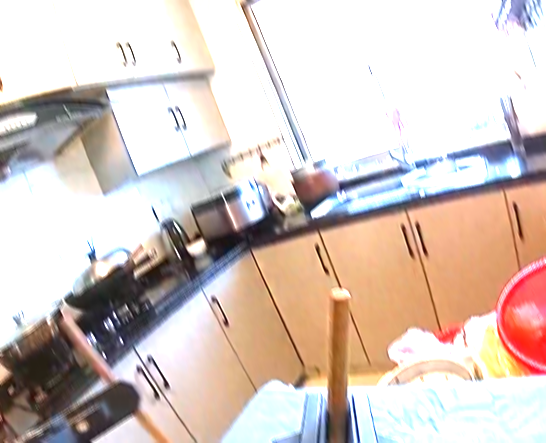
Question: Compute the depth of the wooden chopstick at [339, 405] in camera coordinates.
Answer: 0.10 m

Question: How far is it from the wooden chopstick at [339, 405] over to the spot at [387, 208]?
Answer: 1.35 m

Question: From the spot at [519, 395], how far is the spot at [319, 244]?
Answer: 1.20 m

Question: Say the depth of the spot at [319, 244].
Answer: 1.57 m

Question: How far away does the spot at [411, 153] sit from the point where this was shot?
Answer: 1.78 m

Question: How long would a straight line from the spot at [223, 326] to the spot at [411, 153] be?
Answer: 1.16 m

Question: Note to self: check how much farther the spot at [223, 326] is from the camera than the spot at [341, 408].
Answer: 1.39 m

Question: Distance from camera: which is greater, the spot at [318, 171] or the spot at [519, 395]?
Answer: The spot at [318, 171]

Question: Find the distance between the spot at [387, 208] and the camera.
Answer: 1.39 m

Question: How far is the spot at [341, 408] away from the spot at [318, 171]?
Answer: 1.80 m

